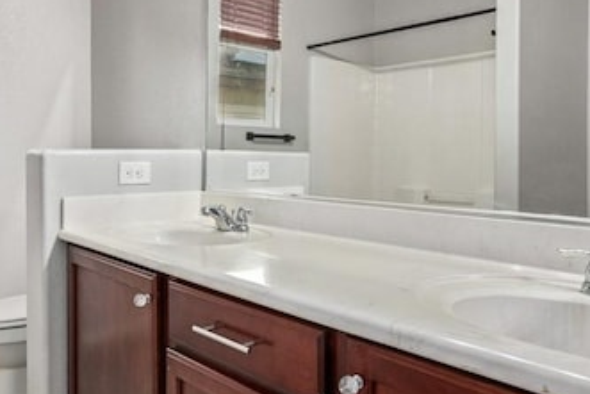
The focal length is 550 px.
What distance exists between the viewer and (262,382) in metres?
1.09

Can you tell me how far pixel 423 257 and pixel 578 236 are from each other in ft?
1.11

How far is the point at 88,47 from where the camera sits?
2.93 meters

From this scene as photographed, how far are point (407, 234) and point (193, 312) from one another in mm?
612

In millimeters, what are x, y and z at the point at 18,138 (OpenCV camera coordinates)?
(-1420, -304, 2681)

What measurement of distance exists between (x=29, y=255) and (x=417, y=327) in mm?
1480

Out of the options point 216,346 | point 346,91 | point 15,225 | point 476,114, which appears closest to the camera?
point 216,346

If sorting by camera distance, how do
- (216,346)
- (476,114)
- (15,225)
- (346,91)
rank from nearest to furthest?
(216,346)
(476,114)
(346,91)
(15,225)

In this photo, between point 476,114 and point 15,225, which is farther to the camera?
point 15,225

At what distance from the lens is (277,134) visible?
2.01 metres

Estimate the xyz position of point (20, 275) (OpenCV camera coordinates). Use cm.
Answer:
(-142, 40, 275)

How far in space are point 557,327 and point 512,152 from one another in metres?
0.45

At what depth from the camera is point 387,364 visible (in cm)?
87

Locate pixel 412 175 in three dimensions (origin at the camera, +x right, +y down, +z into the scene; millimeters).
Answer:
(322, -64, 1543)

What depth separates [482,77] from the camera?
138cm

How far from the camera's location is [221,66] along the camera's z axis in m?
2.16

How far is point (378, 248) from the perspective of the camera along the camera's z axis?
4.88 ft

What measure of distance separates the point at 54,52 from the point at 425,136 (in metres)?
2.17

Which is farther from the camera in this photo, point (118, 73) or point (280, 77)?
point (118, 73)

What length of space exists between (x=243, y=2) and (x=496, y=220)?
1.29 m

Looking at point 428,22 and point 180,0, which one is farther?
point 180,0

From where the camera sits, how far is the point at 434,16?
1.46m

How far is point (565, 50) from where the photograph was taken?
1219mm
